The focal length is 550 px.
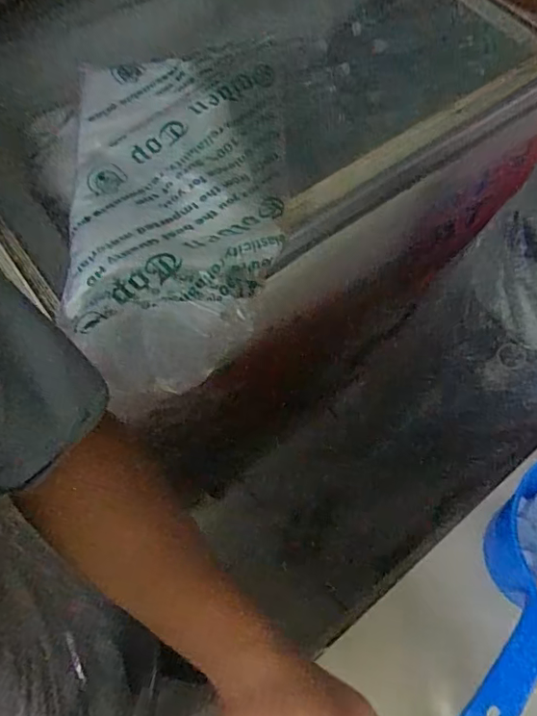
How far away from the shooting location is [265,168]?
0.68 metres

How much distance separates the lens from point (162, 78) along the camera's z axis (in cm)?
78.6

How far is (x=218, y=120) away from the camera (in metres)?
0.69

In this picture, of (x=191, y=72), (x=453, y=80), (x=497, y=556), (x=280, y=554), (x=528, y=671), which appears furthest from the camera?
(x=453, y=80)

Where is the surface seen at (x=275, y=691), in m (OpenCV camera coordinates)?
(0.004, 0.206, 0.343)

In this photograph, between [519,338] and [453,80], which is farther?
[453,80]

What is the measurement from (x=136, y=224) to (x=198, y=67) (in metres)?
0.30

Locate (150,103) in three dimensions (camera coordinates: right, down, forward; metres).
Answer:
(-0.162, -0.349, 0.760)

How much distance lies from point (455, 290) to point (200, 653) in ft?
1.56

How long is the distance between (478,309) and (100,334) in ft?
1.36

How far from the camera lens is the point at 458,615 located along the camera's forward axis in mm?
568

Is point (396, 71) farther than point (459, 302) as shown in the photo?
Yes

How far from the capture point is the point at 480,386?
65.7 centimetres

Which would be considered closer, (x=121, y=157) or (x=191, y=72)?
(x=121, y=157)

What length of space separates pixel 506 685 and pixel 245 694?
0.21 m

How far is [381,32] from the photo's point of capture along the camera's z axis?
4.061 ft

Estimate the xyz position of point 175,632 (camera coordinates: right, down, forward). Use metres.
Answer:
(-0.064, 0.188, 0.379)

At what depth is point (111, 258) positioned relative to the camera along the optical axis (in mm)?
577

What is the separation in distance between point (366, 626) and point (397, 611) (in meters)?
0.04

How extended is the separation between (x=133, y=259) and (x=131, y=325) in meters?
0.07

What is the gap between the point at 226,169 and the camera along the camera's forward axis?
2.211 feet

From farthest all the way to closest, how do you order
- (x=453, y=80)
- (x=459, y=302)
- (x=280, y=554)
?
(x=453, y=80), (x=280, y=554), (x=459, y=302)

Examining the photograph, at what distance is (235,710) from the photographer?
35.6 cm
